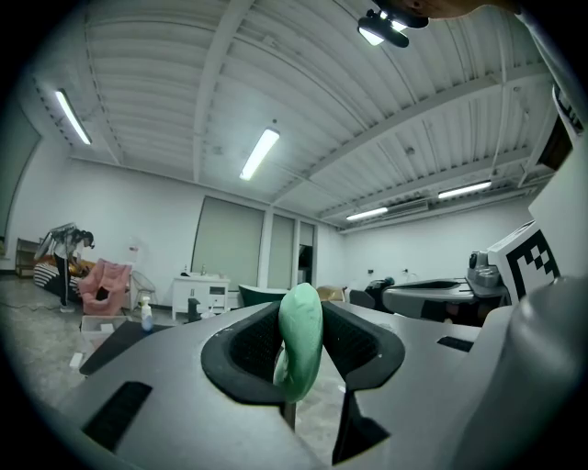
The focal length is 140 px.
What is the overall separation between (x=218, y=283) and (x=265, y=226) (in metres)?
1.882

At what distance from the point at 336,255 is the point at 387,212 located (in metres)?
2.361

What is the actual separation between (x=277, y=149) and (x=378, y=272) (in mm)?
4490

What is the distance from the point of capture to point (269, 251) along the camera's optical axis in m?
3.629

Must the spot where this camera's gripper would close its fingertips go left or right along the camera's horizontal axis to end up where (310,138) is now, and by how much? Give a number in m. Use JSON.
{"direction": "right", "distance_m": 0.173}

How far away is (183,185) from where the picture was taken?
2529 millimetres

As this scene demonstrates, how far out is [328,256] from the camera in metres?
4.840

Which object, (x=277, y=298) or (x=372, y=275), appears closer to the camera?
(x=277, y=298)

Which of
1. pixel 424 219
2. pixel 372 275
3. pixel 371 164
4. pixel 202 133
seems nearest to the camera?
pixel 202 133

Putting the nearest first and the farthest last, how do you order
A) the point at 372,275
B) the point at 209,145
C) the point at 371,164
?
the point at 209,145 < the point at 371,164 < the point at 372,275

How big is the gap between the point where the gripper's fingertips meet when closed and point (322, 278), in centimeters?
470.2

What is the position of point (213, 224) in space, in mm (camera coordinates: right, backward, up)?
(-1968, -2937, 211)

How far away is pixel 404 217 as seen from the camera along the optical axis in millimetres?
3325

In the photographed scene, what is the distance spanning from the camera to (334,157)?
1977 mm

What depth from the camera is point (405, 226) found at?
3670 mm

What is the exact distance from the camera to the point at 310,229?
189.26 inches

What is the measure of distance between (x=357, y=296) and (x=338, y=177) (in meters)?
2.236

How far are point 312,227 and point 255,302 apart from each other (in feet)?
10.375

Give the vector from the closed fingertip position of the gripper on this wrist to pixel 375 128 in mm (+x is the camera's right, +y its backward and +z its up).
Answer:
(992, -1310, 1433)

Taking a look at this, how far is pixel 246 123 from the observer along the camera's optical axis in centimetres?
151.6

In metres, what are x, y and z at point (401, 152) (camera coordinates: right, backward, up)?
(1.680, -1.766, 1.316)

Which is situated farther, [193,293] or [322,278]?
[322,278]

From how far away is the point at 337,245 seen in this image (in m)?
5.245

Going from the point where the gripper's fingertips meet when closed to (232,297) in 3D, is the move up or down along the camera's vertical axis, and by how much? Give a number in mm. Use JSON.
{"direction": "down", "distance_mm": 1412}

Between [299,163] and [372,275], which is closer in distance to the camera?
[299,163]

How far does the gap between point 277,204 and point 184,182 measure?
93.73 inches

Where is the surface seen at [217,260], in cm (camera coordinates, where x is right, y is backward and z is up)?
(-184.1, -287.1, -60.8)
